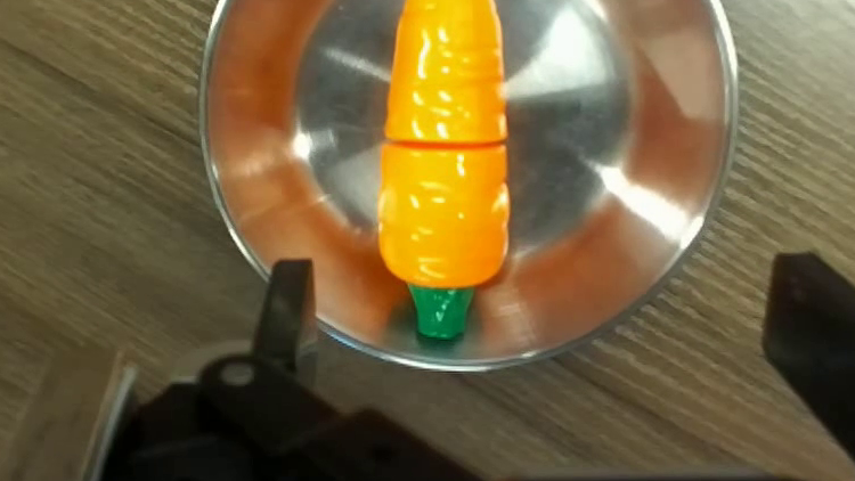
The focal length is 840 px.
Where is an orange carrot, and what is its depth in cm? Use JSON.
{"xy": [446, 90], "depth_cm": 19.9}
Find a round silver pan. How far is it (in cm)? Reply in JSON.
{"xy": [682, 56], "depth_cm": 21.3}
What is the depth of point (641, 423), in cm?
25.5
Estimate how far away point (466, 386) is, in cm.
25.6
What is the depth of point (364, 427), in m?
0.095
